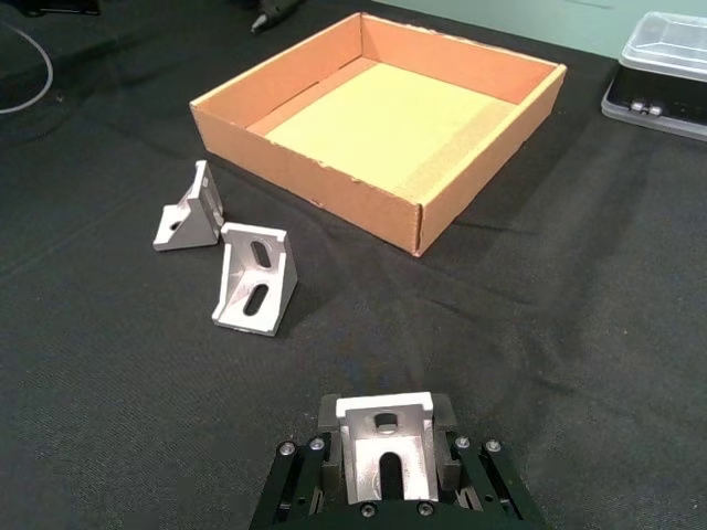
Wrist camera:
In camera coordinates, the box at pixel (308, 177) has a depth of 0.28 meters.
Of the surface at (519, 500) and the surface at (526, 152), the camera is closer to the surface at (519, 500).
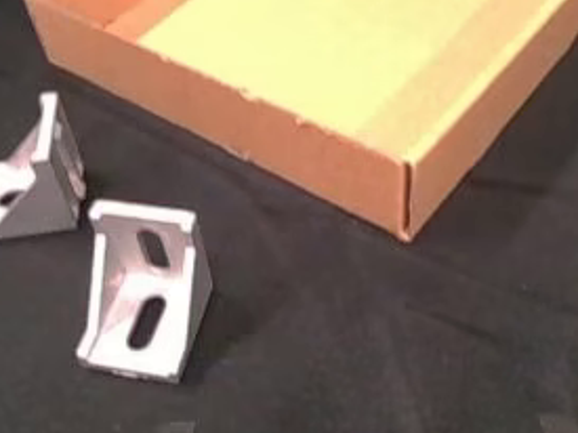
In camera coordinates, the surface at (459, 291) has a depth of 0.29 meters.
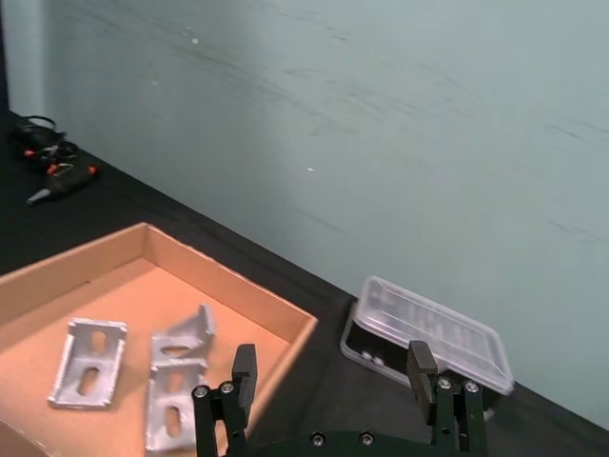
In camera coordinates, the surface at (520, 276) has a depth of 0.64 meters.
